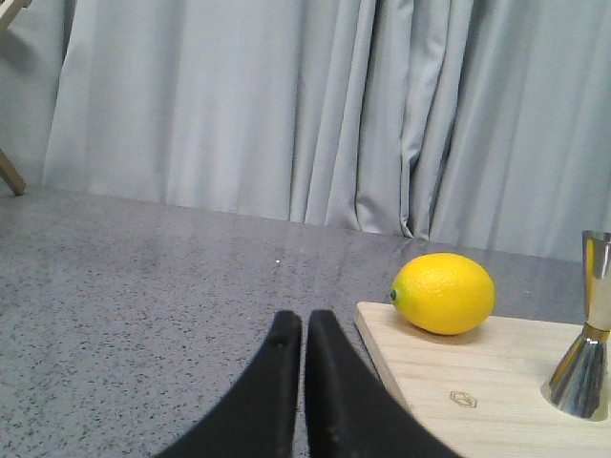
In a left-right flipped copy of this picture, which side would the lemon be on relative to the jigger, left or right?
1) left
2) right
2
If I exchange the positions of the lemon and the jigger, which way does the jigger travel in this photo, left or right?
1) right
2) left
2
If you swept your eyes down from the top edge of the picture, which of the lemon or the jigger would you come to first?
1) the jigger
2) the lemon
2
